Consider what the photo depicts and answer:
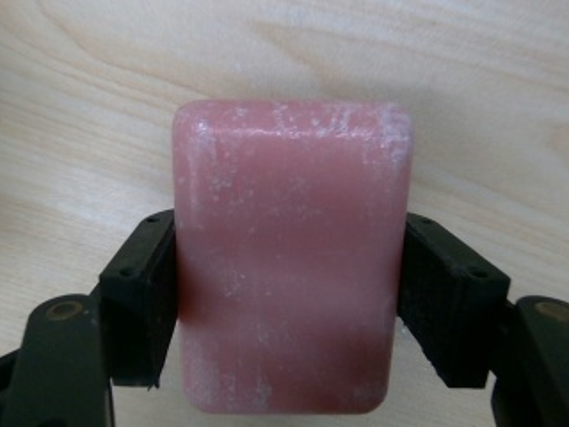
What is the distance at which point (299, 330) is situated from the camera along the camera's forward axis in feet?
0.25

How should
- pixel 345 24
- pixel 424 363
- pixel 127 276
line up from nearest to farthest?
pixel 127 276
pixel 345 24
pixel 424 363

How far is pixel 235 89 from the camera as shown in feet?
0.37

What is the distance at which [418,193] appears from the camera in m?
0.12

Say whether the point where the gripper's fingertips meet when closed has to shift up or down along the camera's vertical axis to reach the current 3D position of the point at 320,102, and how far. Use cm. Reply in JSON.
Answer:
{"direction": "up", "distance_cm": 2.7}

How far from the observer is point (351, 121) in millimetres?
71

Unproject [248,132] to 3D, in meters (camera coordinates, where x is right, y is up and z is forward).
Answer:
(-0.007, 0.015, 0.069)

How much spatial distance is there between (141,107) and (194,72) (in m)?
0.02

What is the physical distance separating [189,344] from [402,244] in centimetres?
4.8

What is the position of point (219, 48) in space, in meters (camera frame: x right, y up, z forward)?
(-0.019, 0.047, 0.109)

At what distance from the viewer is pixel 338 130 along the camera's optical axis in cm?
7.1

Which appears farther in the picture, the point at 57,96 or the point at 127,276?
the point at 57,96

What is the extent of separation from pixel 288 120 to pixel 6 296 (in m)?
0.12

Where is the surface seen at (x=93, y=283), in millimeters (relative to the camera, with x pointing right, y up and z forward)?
(-64, -24, 125)

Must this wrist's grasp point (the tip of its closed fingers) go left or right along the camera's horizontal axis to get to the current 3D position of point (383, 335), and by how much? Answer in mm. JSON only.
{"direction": "right", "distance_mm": 21}

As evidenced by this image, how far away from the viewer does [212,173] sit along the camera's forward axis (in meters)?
0.07

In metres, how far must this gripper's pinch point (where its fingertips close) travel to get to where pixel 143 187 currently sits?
0.05

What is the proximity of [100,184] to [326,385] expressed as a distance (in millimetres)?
89

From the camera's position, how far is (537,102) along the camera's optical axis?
0.11m

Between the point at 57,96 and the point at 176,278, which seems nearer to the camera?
the point at 176,278

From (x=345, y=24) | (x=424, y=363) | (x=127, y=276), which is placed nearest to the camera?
(x=127, y=276)

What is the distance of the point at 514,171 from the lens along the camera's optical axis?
0.384ft

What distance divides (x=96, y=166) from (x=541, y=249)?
0.14 meters

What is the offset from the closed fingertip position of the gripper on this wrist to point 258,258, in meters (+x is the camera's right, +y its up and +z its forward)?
(-0.004, -0.002, -0.039)

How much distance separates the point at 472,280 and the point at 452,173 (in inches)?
2.19

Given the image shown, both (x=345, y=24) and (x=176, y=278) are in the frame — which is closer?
(x=176, y=278)

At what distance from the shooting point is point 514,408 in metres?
0.07
